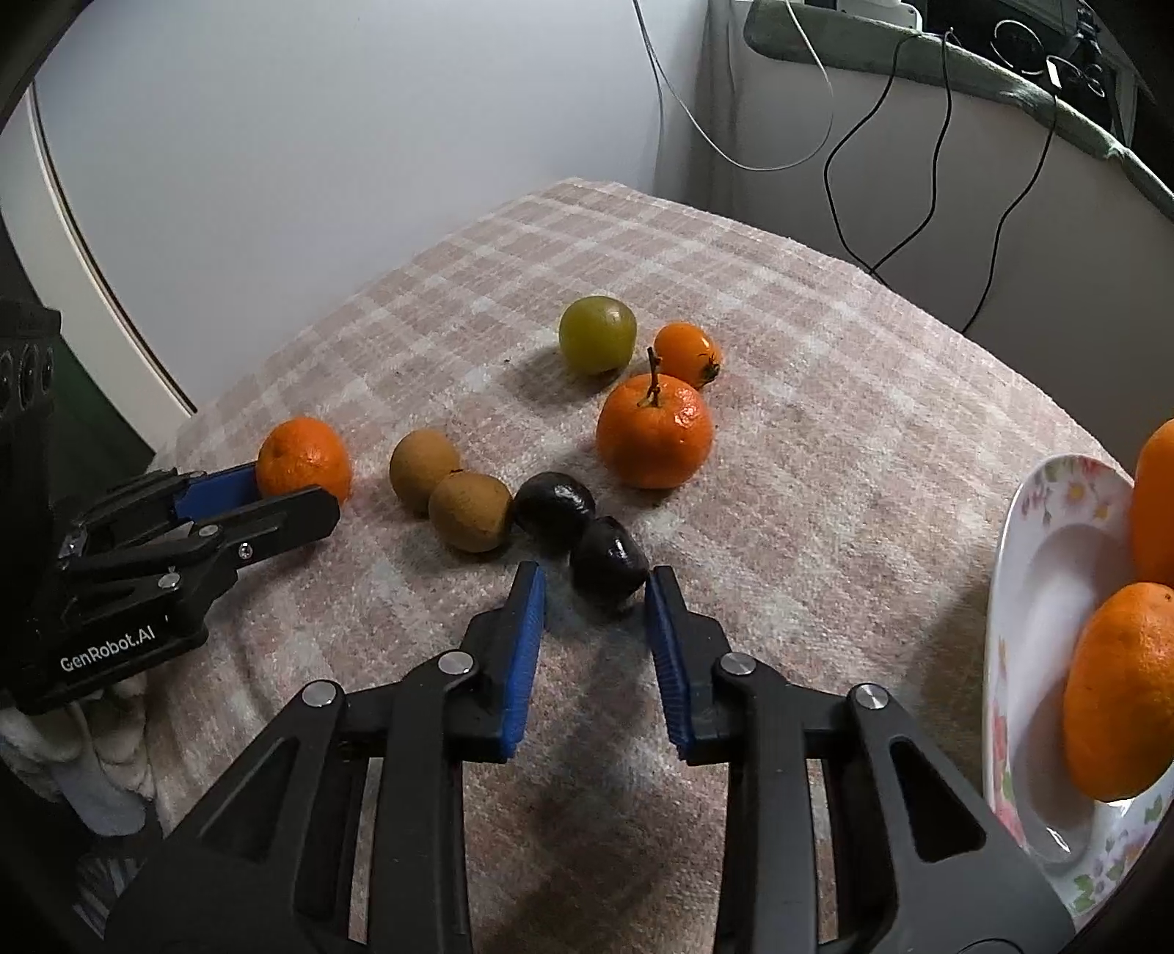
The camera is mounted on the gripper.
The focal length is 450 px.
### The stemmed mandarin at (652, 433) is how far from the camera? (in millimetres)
133 millimetres

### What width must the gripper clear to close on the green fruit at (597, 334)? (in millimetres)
31 millimetres

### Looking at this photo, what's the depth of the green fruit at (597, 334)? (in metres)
0.167 metres

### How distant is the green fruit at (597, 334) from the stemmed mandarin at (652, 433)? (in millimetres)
55 millimetres

